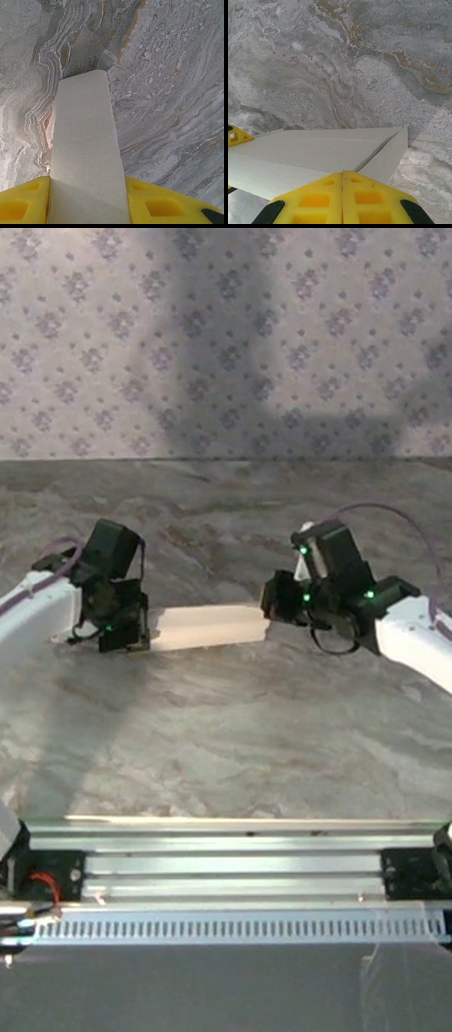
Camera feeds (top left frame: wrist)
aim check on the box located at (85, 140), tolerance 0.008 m no
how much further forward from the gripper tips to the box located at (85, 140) 0.009 m
